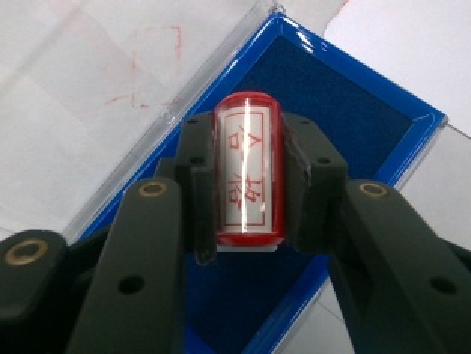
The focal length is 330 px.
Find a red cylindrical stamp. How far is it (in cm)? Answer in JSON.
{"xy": [247, 116], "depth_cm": 10.4}
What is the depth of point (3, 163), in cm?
15.6
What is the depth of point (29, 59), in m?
0.168
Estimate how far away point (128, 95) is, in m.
0.159
